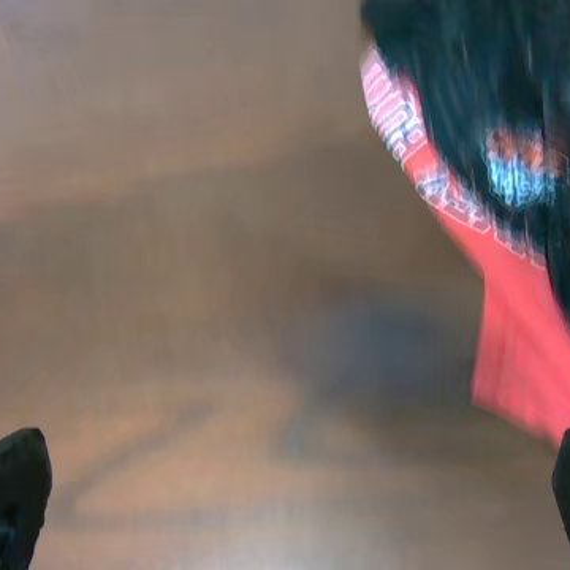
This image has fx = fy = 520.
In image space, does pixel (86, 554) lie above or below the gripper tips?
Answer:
below
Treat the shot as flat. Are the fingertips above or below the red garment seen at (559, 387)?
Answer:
below
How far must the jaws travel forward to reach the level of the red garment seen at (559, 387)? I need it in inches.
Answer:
around 6.5 inches
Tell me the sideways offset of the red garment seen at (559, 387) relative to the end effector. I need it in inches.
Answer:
right: 5.7 inches
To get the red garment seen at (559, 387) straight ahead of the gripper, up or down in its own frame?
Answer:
down
